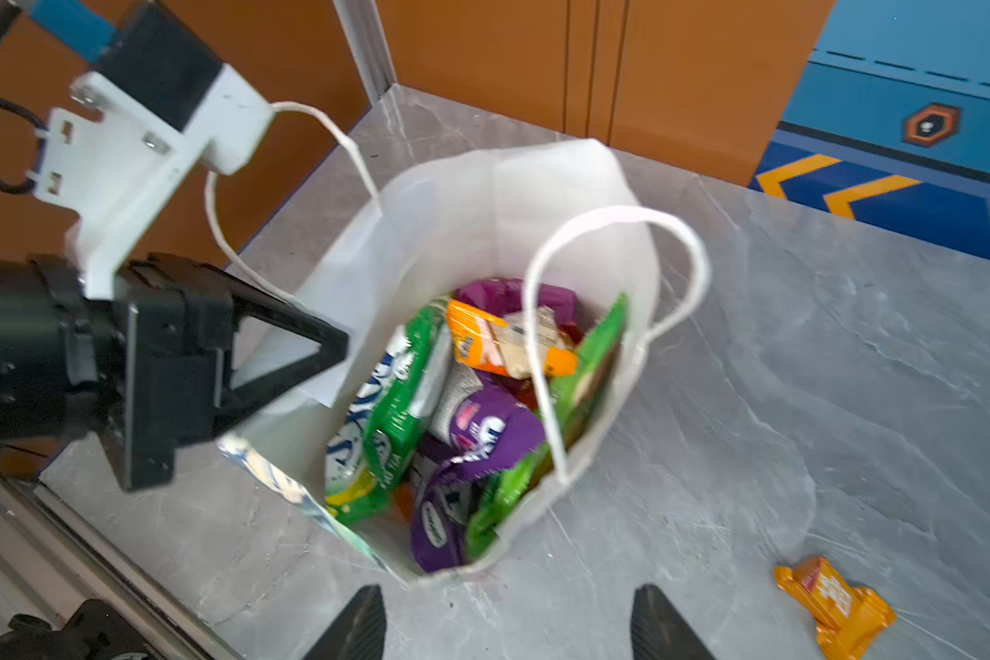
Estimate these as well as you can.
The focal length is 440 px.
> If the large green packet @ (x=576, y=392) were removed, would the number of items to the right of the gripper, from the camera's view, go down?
yes
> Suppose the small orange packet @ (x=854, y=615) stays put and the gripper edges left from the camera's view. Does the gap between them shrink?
no
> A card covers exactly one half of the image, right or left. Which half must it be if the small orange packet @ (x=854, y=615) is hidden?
right
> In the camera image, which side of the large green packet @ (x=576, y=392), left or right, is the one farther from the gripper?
right
